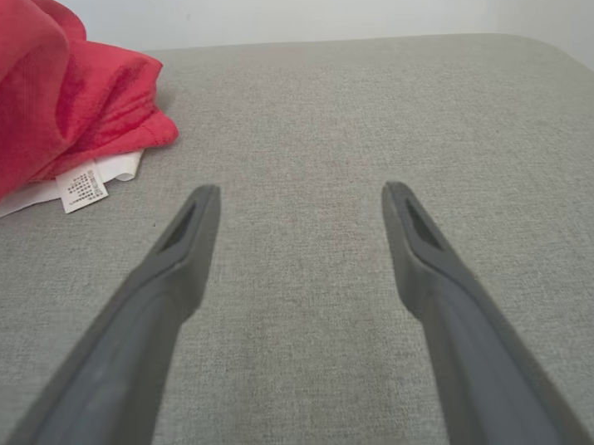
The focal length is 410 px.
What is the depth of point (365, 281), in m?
0.213
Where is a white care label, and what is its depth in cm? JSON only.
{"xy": [80, 183], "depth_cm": 25.9}
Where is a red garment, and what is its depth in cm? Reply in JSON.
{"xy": [10, 100], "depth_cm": 21.5}
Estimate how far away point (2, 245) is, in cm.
23.2
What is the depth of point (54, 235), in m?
0.236
